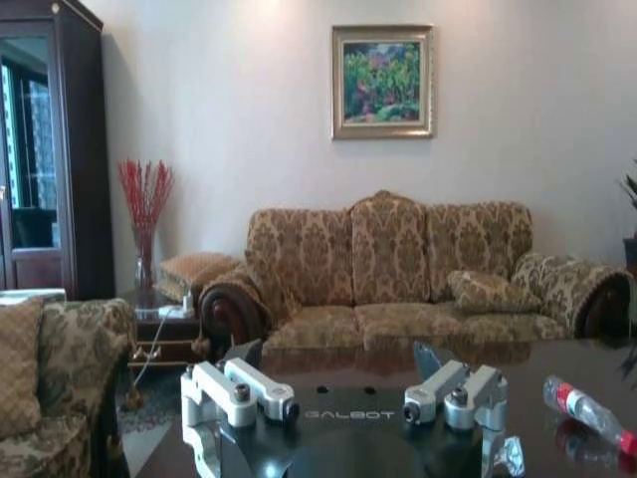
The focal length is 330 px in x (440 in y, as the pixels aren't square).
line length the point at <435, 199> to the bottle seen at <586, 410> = 198 centimetres
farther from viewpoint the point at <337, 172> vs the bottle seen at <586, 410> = the point at <337, 172>
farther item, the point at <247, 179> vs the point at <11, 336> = the point at <247, 179>
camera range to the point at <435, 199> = 264 centimetres
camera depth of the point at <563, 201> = 263 centimetres
